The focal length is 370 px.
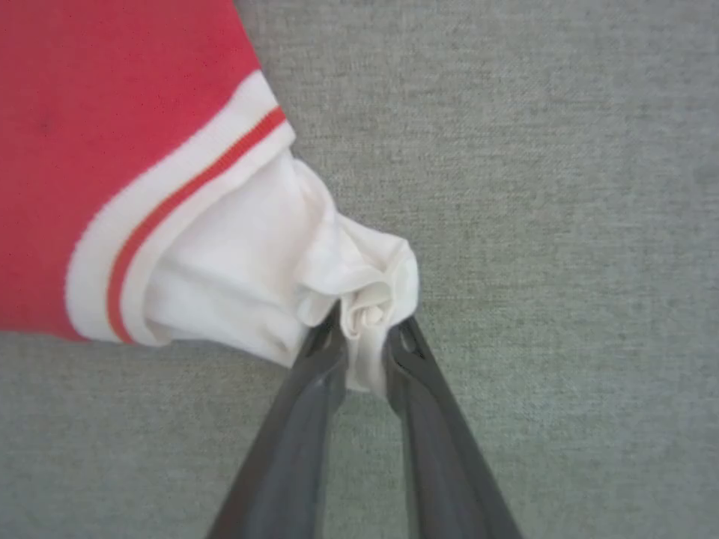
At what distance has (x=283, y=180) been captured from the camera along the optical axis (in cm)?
9.2

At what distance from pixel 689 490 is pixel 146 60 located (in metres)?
0.190

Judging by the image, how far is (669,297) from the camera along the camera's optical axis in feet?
0.320

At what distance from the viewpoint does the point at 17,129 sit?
0.299 feet

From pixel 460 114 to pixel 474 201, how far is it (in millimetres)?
22

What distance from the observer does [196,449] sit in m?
0.106

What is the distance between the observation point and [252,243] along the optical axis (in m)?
0.091

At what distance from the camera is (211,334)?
0.310 ft

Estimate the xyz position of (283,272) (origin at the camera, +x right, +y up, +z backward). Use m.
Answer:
(-0.019, -0.001, -0.092)

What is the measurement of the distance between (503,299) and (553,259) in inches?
0.64

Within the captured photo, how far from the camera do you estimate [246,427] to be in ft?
0.344

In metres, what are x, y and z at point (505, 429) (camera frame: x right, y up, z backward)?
(0.040, -0.044, -0.102)

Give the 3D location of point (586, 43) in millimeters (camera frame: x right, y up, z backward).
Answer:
(58, 58, -93)

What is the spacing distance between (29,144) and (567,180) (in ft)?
0.457

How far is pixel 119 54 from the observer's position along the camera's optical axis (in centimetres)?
9.0

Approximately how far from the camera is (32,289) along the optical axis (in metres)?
0.091

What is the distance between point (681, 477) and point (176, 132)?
167 mm

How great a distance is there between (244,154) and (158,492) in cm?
10.2
